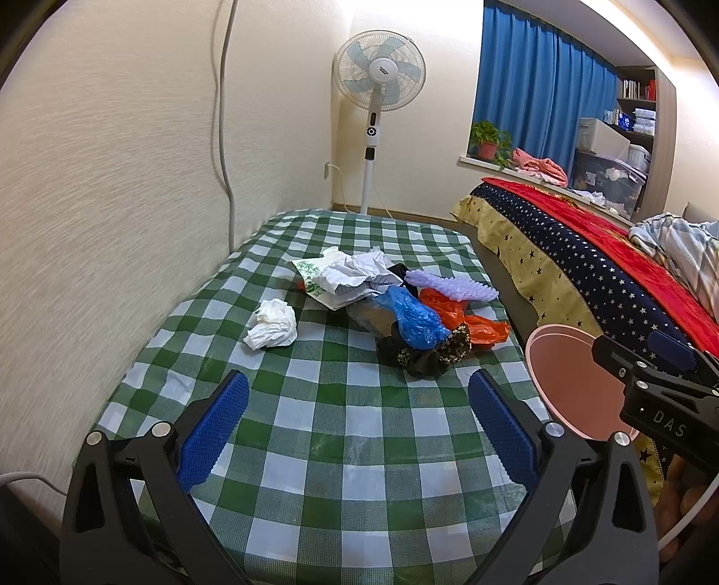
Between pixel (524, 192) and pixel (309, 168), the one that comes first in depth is pixel (524, 192).
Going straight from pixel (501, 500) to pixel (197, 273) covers 462 mm.
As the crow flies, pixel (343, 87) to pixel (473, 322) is 1251 mm.
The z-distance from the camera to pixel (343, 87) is 1037 mm.
